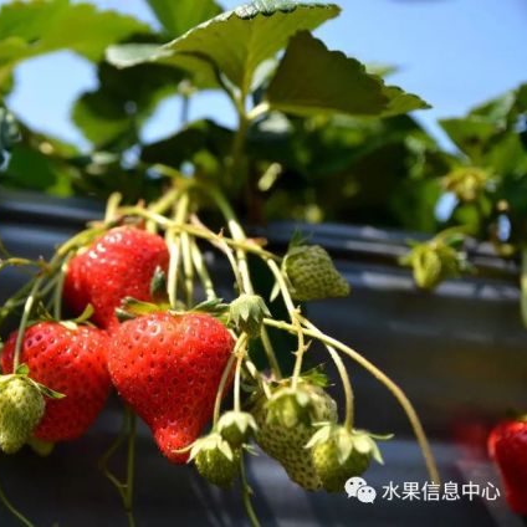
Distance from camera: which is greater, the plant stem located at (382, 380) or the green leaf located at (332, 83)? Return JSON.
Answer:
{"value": "green leaf"}
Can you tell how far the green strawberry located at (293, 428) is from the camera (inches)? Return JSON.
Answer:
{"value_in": 14.6}
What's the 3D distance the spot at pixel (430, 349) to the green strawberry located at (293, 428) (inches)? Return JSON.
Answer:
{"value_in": 5.2}
